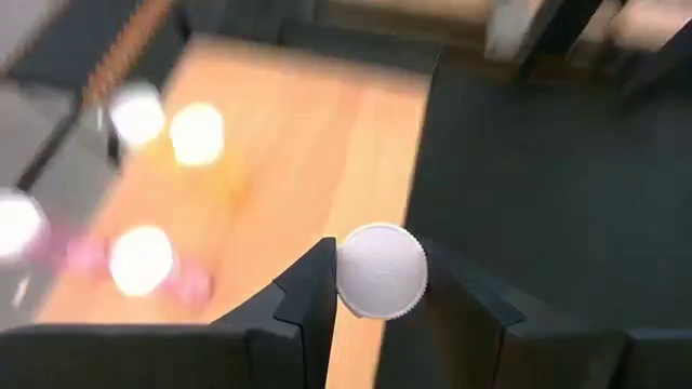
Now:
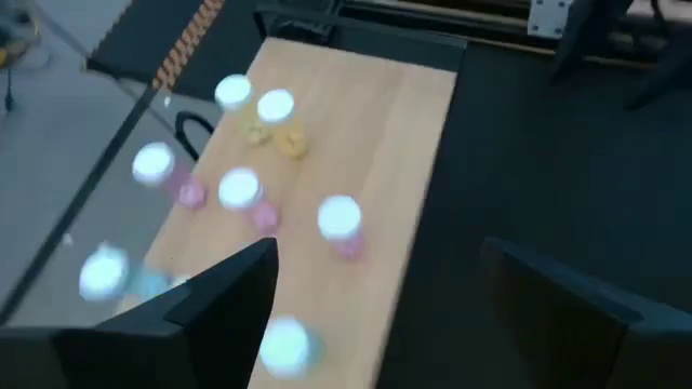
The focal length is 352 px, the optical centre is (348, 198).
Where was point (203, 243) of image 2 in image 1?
hidden
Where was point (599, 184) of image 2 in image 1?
[576, 209]
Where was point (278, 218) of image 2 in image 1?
[210, 287]
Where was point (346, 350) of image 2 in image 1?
out of view
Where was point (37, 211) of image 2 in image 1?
out of view
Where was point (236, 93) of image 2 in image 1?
[142, 123]
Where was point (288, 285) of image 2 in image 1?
hidden
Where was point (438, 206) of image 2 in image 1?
hidden
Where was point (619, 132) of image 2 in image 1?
[589, 152]
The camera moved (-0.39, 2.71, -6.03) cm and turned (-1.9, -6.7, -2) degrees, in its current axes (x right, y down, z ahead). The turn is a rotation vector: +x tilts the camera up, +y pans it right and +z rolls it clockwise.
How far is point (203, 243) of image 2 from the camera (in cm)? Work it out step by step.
Same point in image 1: hidden, so can't triangulate
Estimated depth ≈ 27.7 cm
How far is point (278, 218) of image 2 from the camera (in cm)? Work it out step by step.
Same point in image 1: (210, 287)
Lens distortion: small
Without the rotation = (210, 287) rotated by (1.9, 6.7, 2) degrees = (254, 268)
Parallax in y = 268 − 218 = 50 px
Pixels from centre = 268 − 198 = 70 px
Depth = (focal length × move down − pixels from centre × move ahead) / parallax = (352 × 2.71 − 70 × (-6.03)) / 50 = (953.92 − (-422.1)) / 50 = 1376.02 / 50 = 27.5 cm
